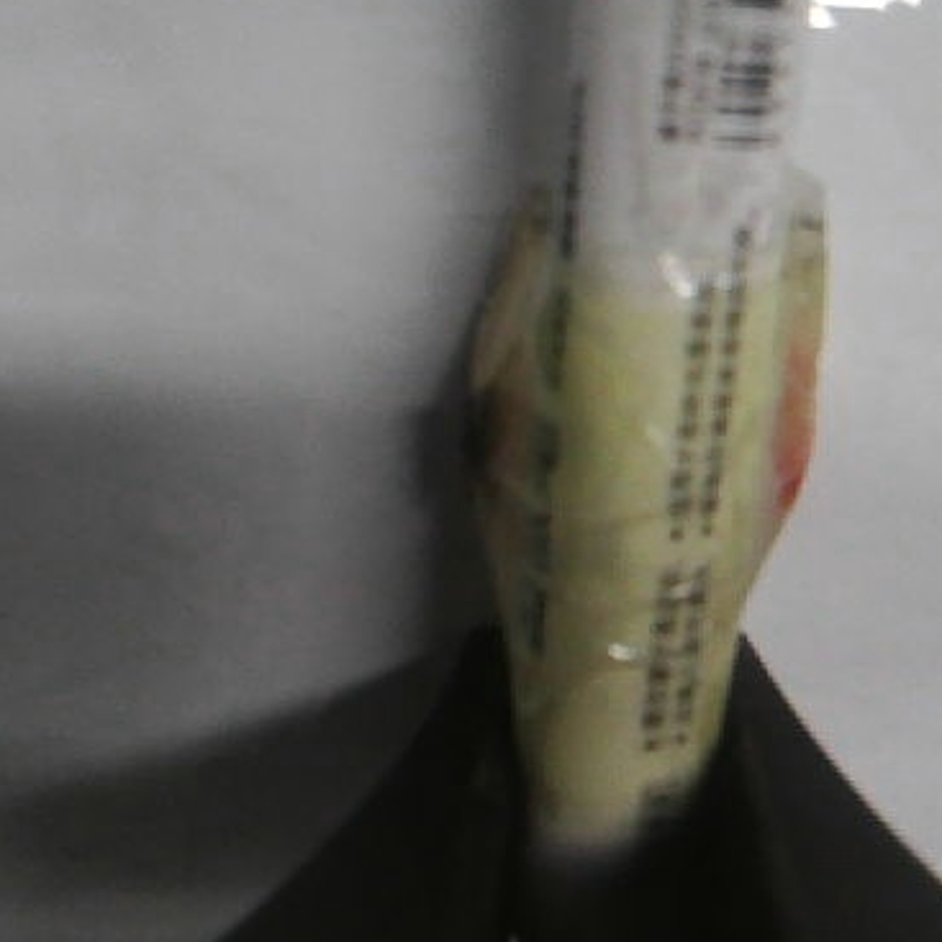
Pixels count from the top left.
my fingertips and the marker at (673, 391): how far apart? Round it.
Approximately 2 in.
